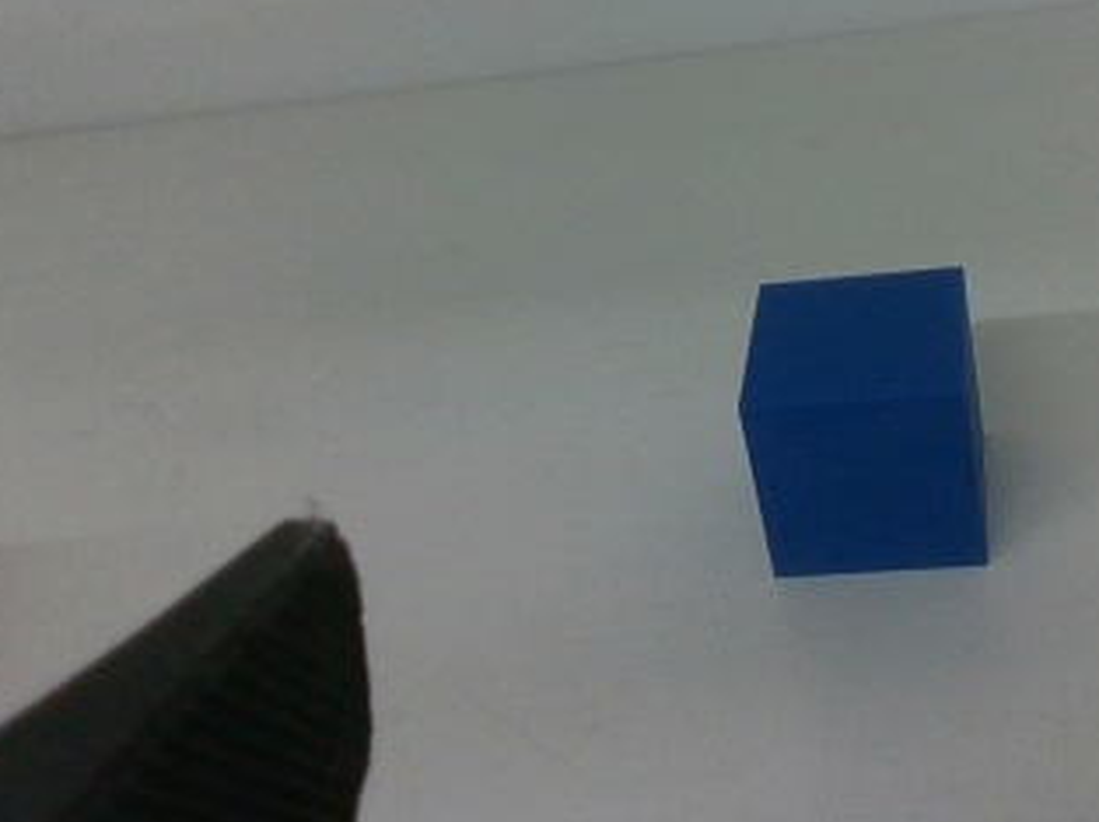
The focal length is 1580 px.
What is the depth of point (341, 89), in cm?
67.7
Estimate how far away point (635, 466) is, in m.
0.417
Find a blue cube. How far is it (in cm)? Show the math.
Location: (862, 421)
Edge pixels: (847, 276), (874, 572)
Apparent span = √((874 - 847)² + (572 - 276)²) = 297 px
Actual span ≈ 6.8 cm
Distance from the camera = focal length × actual span / apparent span = 1580 × 6.8 / 297 = 36.2 cm
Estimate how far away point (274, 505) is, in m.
0.424
